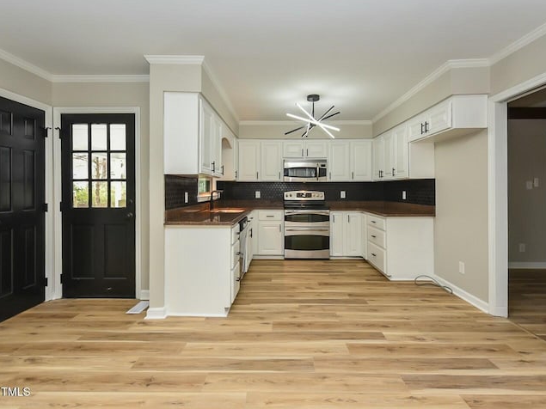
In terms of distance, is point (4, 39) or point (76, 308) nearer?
point (4, 39)

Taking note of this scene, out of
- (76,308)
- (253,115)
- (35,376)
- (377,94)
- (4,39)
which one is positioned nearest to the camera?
(35,376)

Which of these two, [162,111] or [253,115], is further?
[253,115]

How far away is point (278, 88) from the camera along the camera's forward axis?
393 centimetres

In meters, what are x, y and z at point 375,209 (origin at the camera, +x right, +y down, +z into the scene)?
(1.87, 0.09, 6.15)

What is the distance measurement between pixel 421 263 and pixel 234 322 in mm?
2683

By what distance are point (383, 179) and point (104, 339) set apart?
4.38 metres

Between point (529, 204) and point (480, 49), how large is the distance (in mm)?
3131

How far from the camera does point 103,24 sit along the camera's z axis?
8.12 feet

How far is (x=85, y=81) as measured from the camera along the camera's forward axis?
11.8 ft

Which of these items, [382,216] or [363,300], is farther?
[382,216]

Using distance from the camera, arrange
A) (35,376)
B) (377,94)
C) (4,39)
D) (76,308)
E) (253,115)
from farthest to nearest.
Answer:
(253,115) > (377,94) > (76,308) > (4,39) > (35,376)

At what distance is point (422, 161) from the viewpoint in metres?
4.29

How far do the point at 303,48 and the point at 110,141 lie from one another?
224 cm

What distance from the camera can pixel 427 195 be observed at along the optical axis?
447 cm

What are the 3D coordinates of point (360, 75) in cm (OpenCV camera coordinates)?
(92, -136, 353)

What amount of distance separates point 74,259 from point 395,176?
4220 millimetres

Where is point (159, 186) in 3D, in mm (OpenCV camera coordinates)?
(-1042, -162, 3097)

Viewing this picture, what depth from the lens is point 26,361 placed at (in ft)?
7.55

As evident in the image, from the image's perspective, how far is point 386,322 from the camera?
298 centimetres

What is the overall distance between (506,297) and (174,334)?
3001mm

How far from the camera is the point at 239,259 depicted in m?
3.76

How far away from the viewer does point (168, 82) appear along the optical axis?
3.10 metres
